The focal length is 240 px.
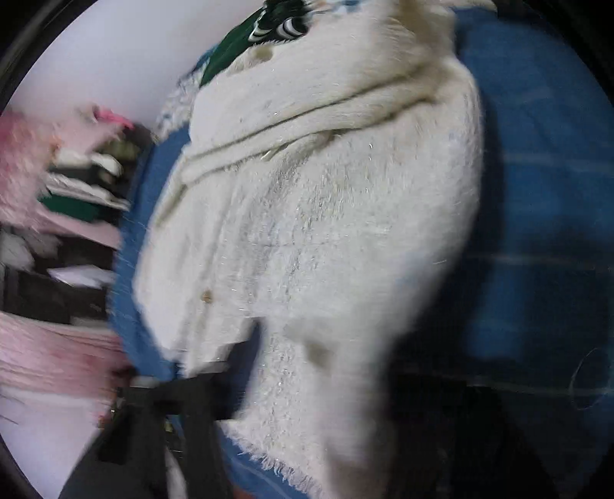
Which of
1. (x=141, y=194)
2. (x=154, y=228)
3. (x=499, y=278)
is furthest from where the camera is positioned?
(x=141, y=194)

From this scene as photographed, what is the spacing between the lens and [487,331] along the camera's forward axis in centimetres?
10.9

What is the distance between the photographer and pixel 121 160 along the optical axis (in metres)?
1.22

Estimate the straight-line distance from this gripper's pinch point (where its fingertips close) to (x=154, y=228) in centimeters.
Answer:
38.8

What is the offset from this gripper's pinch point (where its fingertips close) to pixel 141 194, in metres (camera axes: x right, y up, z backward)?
(-0.624, 0.291, -0.557)

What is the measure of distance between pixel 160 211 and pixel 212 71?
0.39m

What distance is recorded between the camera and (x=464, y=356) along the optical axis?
0.12 m

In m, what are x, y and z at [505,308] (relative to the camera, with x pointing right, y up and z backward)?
(0.121, -0.028, -0.105)

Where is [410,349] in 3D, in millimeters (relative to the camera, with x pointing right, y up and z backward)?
(66, -57, -135)

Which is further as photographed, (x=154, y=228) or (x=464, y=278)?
(x=154, y=228)

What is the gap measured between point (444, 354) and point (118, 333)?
0.92 m

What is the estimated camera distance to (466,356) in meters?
0.11

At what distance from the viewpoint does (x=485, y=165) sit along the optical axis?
0.12 meters

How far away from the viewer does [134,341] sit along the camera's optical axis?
0.48m

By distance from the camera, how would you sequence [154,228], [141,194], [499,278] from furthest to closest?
[141,194], [154,228], [499,278]

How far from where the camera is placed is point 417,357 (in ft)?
0.43

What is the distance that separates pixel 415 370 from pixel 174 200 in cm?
40.3

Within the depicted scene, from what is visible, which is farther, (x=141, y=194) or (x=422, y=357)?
(x=141, y=194)

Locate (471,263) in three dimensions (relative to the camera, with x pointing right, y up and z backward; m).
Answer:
(0.103, -0.001, -0.123)

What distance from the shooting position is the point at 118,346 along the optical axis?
1402 mm

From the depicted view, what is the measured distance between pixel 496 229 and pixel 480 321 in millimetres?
60

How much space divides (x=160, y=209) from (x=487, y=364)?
18.72 inches

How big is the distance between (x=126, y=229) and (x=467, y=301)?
1.01m

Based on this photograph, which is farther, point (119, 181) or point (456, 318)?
point (119, 181)

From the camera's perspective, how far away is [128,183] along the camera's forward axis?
1366mm

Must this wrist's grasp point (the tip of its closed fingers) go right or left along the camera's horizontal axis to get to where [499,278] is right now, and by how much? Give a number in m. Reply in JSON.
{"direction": "right", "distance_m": 0.119}
